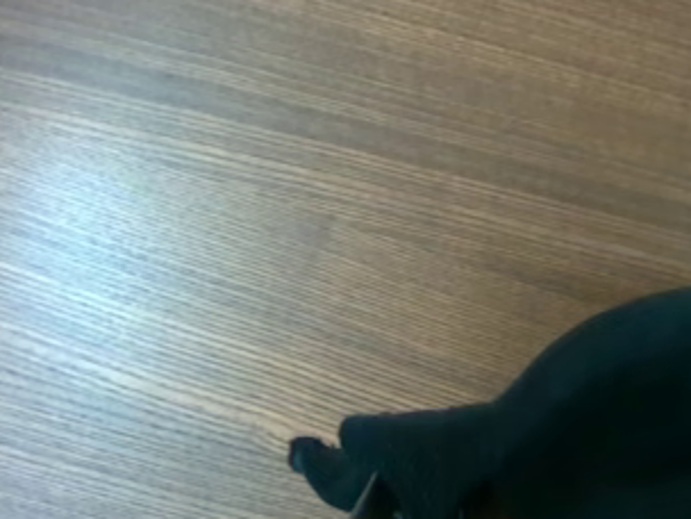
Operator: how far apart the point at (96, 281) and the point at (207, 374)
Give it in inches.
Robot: ~2.4 inches
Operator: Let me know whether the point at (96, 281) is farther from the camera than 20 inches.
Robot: no
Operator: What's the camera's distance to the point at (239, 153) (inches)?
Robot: ~13.2 inches
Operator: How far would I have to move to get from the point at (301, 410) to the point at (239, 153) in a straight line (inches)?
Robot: ~4.6 inches
